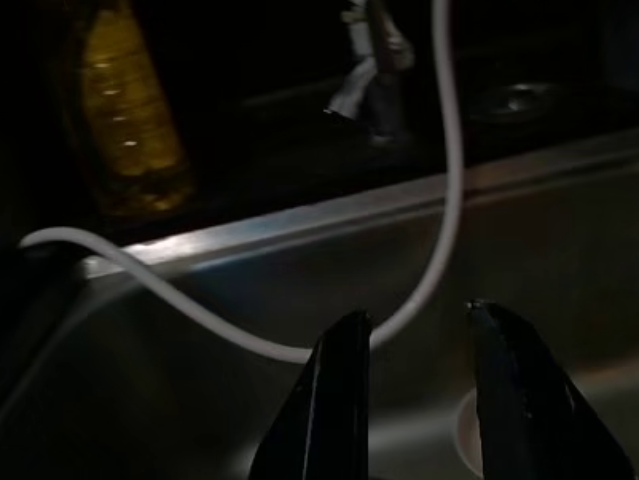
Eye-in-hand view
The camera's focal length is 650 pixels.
From the camera, how far is point (x=134, y=120)? 48.7cm
For this image, determine the depth of point (x=300, y=287). 48.2cm
How far into the scene is point (x=77, y=303), counting from the camera? 46.0cm
Say whether point (x=141, y=142) is located less than 30cm from the camera that shot this. True or false? false
How far away from the viewer does point (x=225, y=209) sit? 48.8cm
Estimate the distance between the camera and point (x=599, y=177). 43.8cm
How far is point (x=442, y=291) from where the picture was taken? 47.1cm
